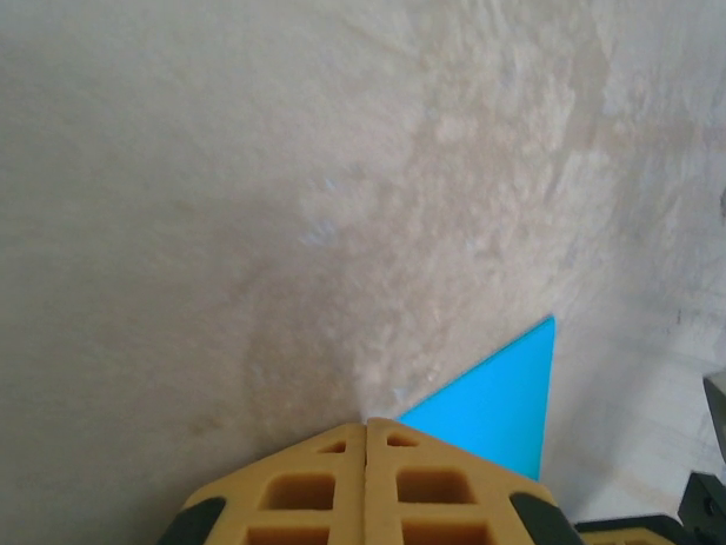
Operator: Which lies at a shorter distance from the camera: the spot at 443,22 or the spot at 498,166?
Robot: the spot at 443,22
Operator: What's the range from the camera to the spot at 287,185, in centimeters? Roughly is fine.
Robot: 7 cm
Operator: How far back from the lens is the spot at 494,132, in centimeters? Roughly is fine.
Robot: 10 cm
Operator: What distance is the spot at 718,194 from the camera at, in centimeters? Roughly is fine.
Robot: 25 cm
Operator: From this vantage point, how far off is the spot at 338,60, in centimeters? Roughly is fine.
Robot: 7 cm
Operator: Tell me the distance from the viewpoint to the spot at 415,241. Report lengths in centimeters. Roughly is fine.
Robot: 9 cm
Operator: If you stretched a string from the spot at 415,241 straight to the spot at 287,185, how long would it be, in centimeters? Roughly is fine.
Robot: 3 cm
